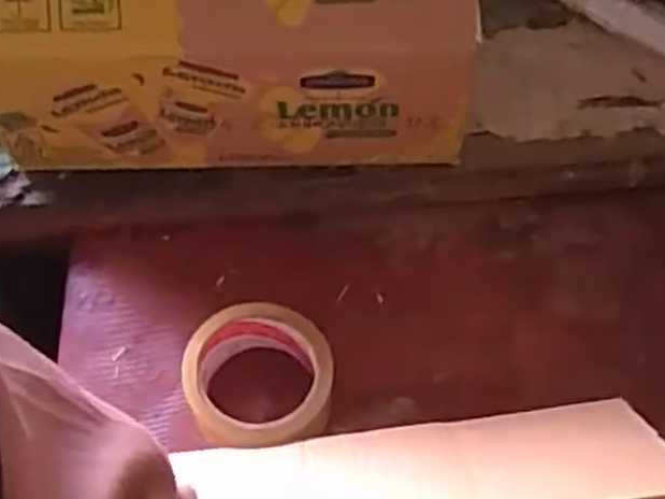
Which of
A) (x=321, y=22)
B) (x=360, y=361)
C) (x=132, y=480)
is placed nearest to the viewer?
(x=132, y=480)

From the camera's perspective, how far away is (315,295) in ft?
2.10

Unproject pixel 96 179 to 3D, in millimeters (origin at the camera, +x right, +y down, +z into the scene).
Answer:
(-181, -54, 655)

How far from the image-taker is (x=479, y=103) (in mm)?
687

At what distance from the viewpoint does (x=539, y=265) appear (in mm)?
654

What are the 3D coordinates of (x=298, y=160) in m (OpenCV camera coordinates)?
(-0.026, -0.066, 0.644)

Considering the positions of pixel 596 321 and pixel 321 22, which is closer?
pixel 321 22

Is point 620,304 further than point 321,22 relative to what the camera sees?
Yes

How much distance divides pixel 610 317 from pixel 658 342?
0.04 metres

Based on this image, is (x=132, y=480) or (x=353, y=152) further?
(x=353, y=152)

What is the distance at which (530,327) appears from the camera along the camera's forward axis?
634 millimetres

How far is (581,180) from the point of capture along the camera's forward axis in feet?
2.19

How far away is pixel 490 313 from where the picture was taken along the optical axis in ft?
2.09

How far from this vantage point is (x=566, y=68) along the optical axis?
0.69 m

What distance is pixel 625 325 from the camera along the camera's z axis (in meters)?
0.63

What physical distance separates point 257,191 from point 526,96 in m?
0.22

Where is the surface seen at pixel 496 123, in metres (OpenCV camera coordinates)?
(0.131, -0.100, 0.685)

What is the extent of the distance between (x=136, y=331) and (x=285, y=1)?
25.9cm

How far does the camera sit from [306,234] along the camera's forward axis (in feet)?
2.18

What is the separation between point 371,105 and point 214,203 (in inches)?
5.91

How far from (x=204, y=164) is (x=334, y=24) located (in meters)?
0.16

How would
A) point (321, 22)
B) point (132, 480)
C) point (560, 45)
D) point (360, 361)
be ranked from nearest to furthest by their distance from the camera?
point (132, 480), point (321, 22), point (360, 361), point (560, 45)

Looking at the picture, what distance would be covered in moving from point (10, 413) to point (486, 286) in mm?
445
